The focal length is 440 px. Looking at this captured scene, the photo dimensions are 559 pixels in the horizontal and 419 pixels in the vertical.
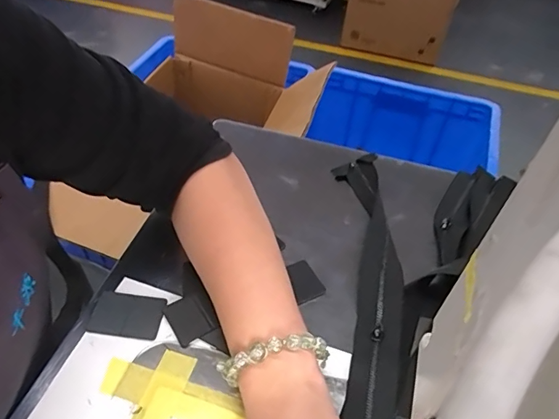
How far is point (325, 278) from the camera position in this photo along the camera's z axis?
14.45 inches

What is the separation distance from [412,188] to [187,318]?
9.87 inches

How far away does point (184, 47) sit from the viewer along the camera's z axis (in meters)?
0.90

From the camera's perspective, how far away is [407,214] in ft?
1.38

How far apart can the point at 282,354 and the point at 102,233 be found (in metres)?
0.36

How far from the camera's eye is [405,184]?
0.45m

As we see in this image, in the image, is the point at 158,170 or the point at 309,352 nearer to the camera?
the point at 309,352

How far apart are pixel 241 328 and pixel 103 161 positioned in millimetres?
145

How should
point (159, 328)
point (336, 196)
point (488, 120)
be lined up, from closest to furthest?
point (159, 328) → point (336, 196) → point (488, 120)

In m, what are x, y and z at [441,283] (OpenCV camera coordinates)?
(0.133, 0.061, 0.371)

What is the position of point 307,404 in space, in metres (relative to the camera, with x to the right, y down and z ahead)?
(0.016, 0.109, 0.249)

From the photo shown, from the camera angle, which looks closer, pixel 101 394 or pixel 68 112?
pixel 68 112

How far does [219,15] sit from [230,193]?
62.5 centimetres

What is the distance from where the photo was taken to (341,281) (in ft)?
1.20

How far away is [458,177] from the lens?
0.45 metres

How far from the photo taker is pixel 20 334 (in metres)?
0.27

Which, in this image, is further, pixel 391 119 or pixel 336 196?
pixel 391 119

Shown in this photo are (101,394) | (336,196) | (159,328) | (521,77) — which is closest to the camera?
(101,394)

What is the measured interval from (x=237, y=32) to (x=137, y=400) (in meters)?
0.73

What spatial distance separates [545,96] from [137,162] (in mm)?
2284

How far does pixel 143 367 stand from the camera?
0.30m

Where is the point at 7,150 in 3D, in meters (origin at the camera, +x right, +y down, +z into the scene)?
(-0.149, -0.032, 0.237)

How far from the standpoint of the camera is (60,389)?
11.49 inches
